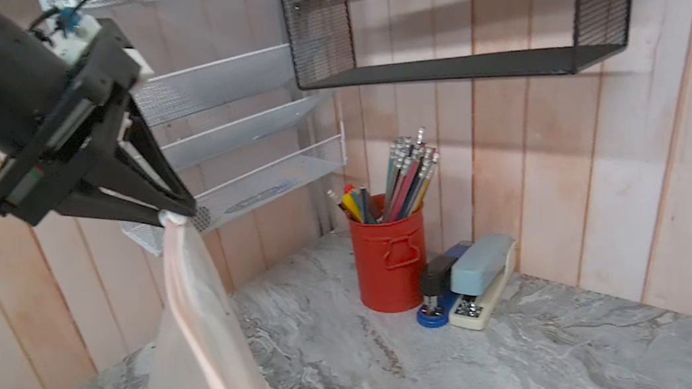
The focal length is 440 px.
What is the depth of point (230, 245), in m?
0.73
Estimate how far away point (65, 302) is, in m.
0.60
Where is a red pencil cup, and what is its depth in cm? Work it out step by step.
Location: (387, 244)
Edge pixels: (386, 222), (401, 312)
Size in pixels = sqrt((401 - 386)^2 + (312 - 222)^2) = 91 px
Physical size ≈ 11.5 cm
Depth = focal length * physical size / size in pixels = 440 * 11.5 / 91 = 55.6 cm
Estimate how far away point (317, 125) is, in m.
0.76
